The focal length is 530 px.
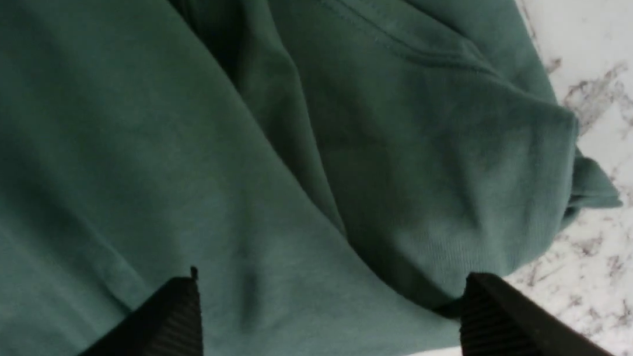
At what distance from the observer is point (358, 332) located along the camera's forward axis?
0.173 m

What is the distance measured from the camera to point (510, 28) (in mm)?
160

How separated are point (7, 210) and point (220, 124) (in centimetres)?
7.5

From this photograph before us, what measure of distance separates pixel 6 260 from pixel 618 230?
0.652ft

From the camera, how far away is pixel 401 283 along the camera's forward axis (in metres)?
0.170

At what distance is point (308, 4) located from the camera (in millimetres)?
162

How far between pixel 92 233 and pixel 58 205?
1.4cm

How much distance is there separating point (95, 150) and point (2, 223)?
4.1 cm

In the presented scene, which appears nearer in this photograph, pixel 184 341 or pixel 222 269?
pixel 184 341

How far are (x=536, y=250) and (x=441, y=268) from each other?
0.030m

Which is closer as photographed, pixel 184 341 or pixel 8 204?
pixel 184 341

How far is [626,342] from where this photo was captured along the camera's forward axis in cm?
17.8

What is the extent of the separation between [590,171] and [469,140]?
3.8cm

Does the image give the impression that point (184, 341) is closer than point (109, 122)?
Yes

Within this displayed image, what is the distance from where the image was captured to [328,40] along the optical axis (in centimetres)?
16.4

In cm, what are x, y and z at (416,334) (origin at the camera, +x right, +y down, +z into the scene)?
(3.2, 5.1, 17.2)

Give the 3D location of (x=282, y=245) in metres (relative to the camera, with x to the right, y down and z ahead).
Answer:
(-0.011, 0.021, 0.164)

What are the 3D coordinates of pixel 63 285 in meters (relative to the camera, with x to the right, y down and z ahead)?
(-0.083, 0.035, 0.173)

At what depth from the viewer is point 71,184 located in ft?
0.547

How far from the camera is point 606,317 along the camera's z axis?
0.580 ft

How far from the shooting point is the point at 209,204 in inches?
6.35
